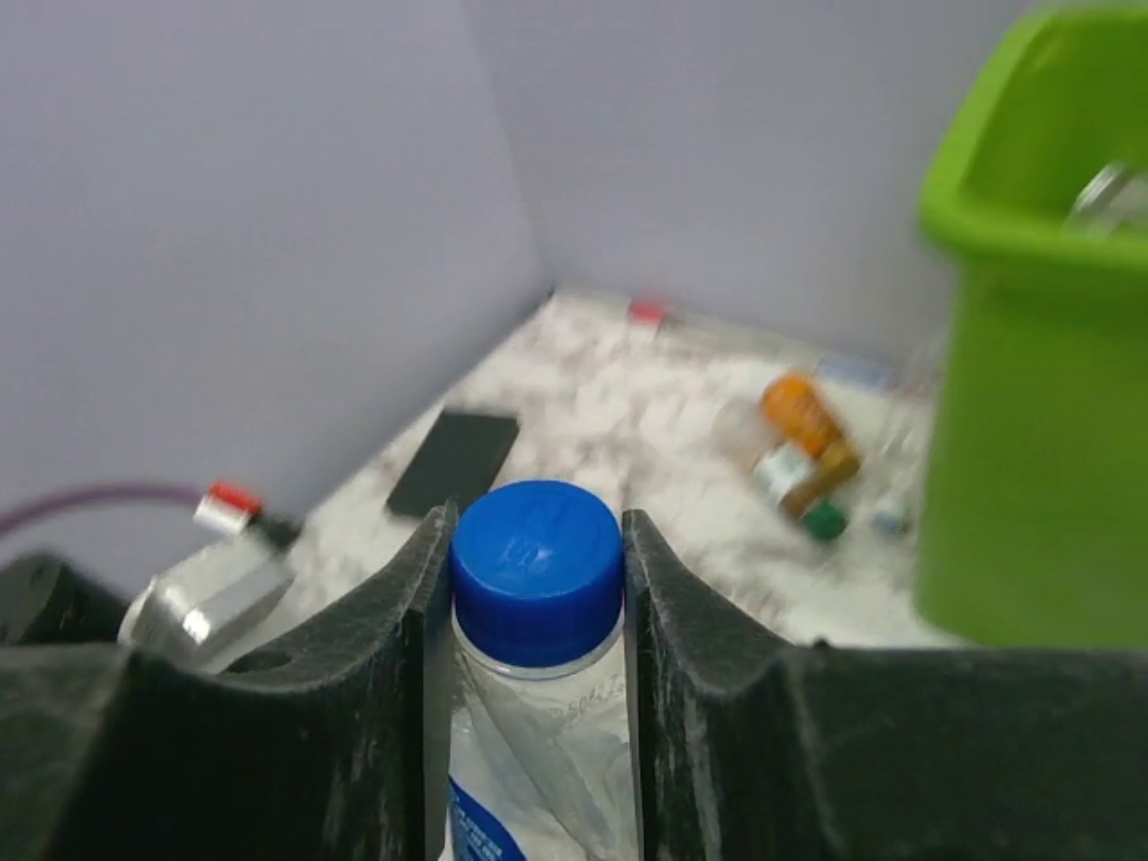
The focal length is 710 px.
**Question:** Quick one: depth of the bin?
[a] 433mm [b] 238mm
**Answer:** a

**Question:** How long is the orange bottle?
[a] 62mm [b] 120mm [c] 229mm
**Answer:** b

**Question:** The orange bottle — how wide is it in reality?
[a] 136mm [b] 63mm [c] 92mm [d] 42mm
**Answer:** d

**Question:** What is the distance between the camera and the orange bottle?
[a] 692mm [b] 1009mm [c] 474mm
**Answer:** a

